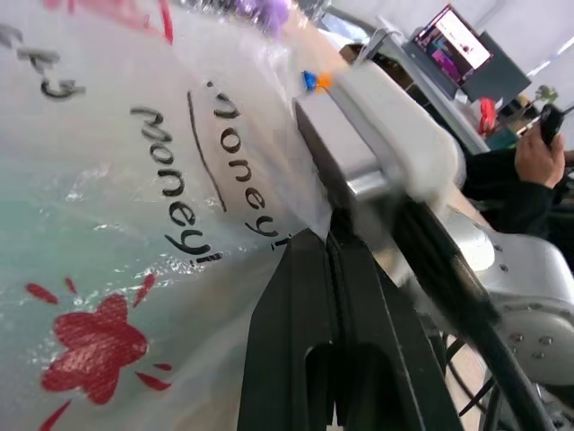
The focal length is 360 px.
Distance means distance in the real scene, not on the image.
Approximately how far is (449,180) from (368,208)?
0.022m

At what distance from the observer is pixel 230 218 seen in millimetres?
99

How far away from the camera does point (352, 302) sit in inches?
2.60

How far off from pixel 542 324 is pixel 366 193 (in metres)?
0.145

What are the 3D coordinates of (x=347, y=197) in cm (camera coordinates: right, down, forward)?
(1.6, -0.5, 9.1)

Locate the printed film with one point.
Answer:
(135,225)

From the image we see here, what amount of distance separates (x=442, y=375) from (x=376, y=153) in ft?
0.175

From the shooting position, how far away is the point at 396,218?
3.58 inches

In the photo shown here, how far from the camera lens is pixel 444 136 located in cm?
9.2

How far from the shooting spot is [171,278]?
0.087m

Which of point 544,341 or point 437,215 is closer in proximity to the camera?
point 437,215

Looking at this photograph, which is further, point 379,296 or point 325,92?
point 325,92

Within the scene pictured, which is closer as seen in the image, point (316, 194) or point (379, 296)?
point (379, 296)

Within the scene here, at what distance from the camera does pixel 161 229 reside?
0.296 feet

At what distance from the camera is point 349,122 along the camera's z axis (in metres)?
0.097

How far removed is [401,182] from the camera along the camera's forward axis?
3.44 inches

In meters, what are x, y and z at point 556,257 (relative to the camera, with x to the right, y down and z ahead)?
(0.145, 0.022, 0.187)
